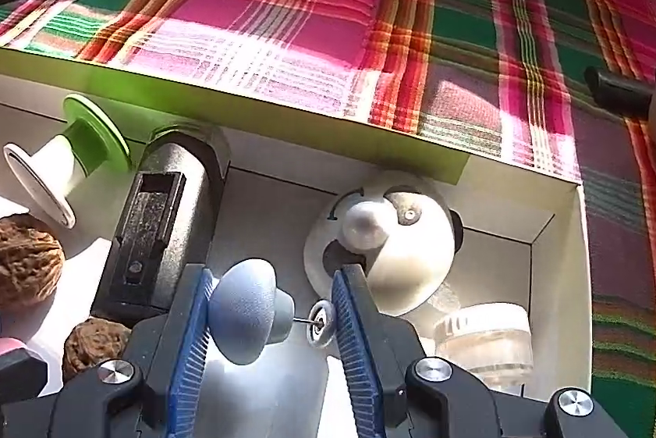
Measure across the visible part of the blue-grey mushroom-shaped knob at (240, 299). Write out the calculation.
Real span ≈ 1.9 cm
Opposite edges: (224, 274), (268, 344)
Apparent span = sqrt((268 - 224)^2 + (344 - 274)^2) = 83 px
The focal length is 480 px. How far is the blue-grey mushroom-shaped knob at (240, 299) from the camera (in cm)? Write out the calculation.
Depth = focal length * real span / apparent span = 480 * 1.9 / 83 = 11.0 cm
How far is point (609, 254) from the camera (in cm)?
14.6
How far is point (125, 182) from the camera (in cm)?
16.5
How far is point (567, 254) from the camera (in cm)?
11.7
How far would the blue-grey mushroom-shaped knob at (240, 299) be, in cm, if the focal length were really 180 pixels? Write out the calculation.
Depth = focal length * real span / apparent span = 180 * 1.9 / 83 = 4.1 cm
